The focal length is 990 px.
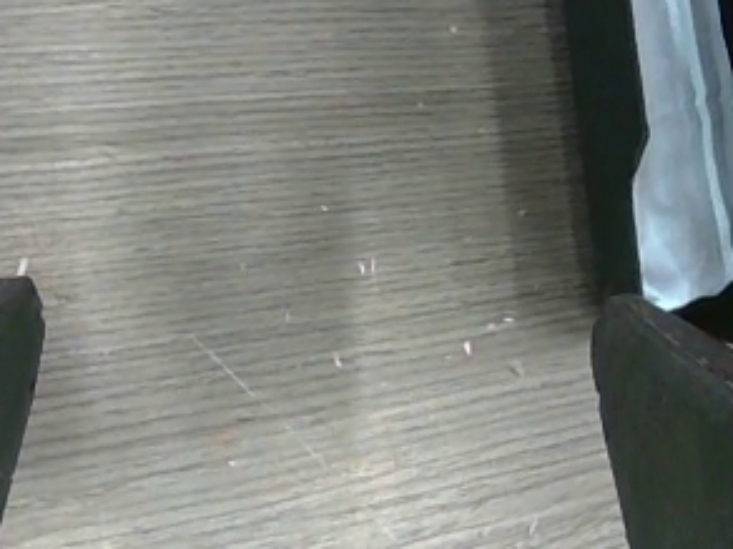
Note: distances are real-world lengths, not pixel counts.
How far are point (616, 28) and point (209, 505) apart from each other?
0.14 m

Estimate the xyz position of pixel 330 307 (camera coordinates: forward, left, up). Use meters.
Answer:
(0.227, 0.009, -0.007)

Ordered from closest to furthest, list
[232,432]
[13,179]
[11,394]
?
[11,394] < [13,179] < [232,432]

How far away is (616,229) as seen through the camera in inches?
9.52

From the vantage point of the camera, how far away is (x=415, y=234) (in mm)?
236

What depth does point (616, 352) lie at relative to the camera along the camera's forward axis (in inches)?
5.56

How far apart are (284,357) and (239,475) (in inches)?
1.09

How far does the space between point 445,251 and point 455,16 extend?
0.06 metres

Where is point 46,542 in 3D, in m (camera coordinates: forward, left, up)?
(0.203, 0.066, -0.055)

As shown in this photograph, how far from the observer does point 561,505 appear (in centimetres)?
25.6

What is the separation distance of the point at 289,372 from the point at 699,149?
121 millimetres

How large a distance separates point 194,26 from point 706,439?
0.15m

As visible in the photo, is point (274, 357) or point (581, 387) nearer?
point (274, 357)

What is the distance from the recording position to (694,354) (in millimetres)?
117

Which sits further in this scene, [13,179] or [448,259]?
[448,259]

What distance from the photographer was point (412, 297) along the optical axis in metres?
0.24

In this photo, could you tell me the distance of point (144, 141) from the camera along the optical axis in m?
0.21

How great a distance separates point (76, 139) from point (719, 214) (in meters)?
0.16

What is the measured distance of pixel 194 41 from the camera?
0.21 metres

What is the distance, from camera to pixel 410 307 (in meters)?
0.24

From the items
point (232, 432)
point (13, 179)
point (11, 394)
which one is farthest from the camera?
point (232, 432)

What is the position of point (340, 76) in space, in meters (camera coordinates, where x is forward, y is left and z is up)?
(0.226, 0.006, 0.046)

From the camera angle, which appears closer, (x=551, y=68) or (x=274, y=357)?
(x=274, y=357)
